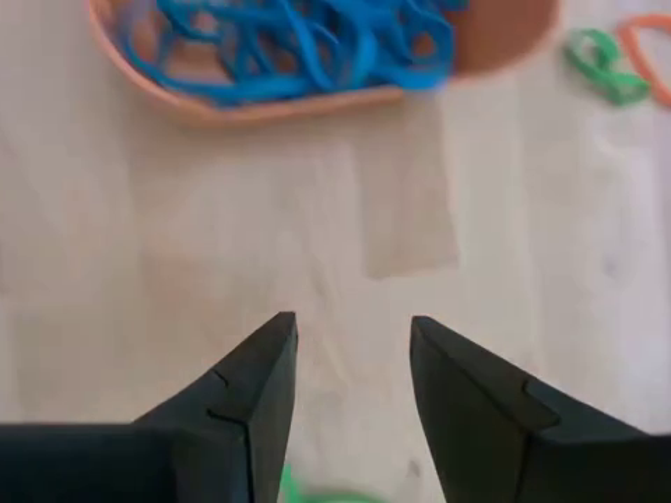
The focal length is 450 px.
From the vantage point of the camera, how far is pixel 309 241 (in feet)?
0.632

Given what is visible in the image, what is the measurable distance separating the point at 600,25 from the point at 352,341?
21.8 centimetres

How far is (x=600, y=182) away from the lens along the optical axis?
251 mm

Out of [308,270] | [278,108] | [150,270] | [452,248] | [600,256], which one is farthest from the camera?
[600,256]

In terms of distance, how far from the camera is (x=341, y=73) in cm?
16.6

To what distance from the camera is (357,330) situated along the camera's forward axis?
201mm

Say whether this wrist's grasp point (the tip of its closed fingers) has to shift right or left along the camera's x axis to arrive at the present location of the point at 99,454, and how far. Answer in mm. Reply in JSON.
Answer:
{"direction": "left", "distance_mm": 24}

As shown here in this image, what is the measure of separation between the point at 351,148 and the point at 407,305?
7.5 cm

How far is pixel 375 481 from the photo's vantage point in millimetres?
204

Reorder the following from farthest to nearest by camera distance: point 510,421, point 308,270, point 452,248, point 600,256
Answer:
point 600,256, point 452,248, point 308,270, point 510,421

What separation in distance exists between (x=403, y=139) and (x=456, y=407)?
0.492 ft

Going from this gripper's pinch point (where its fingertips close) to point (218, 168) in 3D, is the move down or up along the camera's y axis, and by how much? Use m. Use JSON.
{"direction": "up", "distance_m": 0.052}

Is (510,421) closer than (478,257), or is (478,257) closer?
(510,421)

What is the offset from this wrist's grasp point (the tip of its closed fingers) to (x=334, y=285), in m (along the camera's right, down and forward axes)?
(-0.006, -0.004, 0.087)

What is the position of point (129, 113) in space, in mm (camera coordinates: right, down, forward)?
(-78, -52, 167)

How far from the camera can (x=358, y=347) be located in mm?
201

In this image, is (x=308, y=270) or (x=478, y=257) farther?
(x=478, y=257)

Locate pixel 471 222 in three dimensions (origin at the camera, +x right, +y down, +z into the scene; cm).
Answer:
(6.5, -1.4, 22.2)

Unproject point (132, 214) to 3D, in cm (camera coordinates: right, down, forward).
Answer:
(-7.7, -1.4, 16.7)

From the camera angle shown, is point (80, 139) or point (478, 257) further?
point (478, 257)

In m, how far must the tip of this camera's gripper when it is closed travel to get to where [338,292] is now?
0.088

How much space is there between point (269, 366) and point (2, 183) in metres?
0.137

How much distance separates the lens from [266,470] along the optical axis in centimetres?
7.0

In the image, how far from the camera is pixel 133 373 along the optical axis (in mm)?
168

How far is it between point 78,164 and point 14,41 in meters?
0.047

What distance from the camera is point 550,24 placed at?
0.160m

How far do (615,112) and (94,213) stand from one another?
26.7cm
